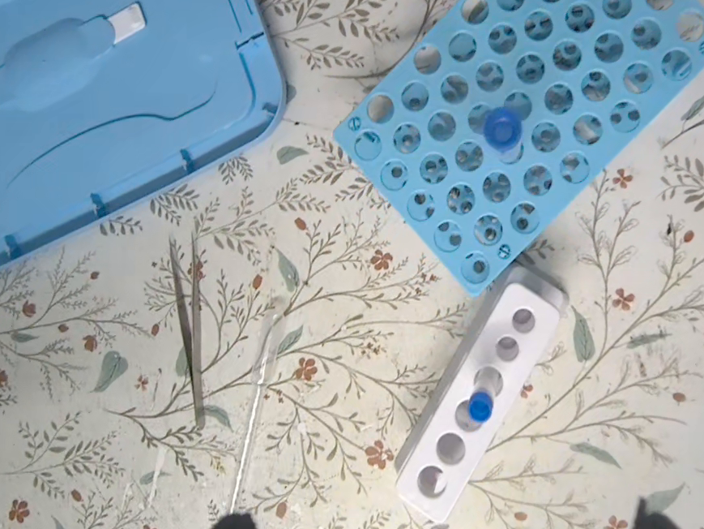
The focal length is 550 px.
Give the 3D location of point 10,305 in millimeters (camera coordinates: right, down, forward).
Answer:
(-252, 27, 468)

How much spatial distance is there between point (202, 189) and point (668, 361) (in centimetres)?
34.6

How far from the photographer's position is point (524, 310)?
31.9 cm

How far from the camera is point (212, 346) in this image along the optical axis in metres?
0.423

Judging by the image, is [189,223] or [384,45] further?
[189,223]

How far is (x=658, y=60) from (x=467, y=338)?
19.7 centimetres

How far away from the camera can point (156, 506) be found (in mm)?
436

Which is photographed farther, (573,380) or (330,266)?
(330,266)

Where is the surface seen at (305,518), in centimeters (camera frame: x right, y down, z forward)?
(-2.8, 16.5, 40.5)

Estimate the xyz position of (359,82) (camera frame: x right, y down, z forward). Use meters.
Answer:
(0.008, -0.123, 0.389)

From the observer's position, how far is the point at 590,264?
0.345 metres

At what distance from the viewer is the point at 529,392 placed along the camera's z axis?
1.178ft

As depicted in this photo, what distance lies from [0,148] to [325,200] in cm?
25.5

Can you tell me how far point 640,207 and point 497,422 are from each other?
0.162m

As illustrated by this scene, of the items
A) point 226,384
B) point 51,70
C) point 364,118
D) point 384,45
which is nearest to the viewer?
point 364,118

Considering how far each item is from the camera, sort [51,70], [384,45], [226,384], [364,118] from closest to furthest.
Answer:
[364,118] < [384,45] < [226,384] < [51,70]

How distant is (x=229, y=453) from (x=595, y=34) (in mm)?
359

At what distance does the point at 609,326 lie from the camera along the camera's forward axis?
343 millimetres

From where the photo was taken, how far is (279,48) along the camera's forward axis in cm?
40.5

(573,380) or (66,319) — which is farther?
(66,319)

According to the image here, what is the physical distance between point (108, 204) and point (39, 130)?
0.078 m

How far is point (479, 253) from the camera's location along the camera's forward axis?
1.022 feet

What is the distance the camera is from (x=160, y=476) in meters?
0.435
